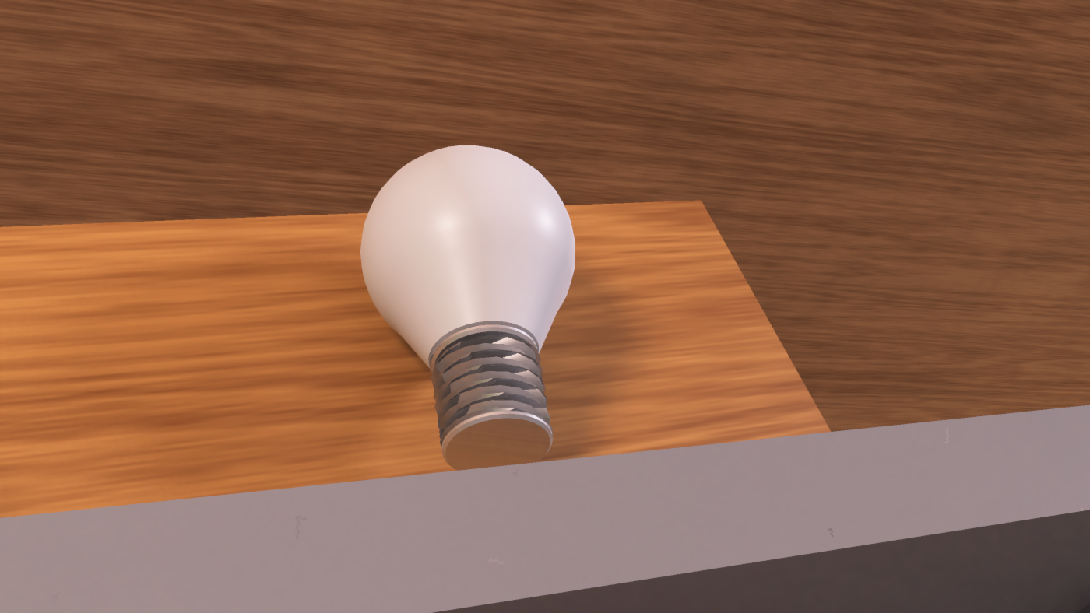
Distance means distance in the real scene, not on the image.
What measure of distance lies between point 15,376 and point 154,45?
37.5 cm

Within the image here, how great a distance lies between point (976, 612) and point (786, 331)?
26.27 inches

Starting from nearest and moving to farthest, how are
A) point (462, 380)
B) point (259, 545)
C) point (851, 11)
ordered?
point (259, 545), point (462, 380), point (851, 11)

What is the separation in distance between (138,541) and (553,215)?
124mm

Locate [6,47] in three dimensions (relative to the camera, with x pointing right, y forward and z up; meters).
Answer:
(-0.191, 0.562, 0.092)

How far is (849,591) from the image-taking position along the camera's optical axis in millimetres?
178

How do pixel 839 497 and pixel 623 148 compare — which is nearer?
pixel 839 497

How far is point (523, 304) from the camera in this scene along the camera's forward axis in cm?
23.8

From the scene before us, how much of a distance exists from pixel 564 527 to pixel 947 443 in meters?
0.055

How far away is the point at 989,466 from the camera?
0.601ft

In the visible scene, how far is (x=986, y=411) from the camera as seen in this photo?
1.016 m

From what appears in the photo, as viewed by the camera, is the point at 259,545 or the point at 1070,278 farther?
the point at 1070,278

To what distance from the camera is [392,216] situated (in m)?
0.242

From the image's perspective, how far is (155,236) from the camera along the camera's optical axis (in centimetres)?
25.2

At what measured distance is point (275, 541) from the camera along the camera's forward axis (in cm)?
13.7

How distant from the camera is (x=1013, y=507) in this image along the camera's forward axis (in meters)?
0.180

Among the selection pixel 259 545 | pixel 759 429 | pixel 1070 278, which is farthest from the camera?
pixel 1070 278

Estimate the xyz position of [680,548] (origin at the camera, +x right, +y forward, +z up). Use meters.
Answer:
(0.013, 0.156, -0.024)

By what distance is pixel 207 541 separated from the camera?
135mm

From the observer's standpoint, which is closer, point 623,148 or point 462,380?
point 462,380

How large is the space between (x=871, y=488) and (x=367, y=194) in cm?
52.3

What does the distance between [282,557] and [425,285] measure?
4.11 inches

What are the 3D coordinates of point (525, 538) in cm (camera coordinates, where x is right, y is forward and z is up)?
(-0.2, 14.9, -2.2)
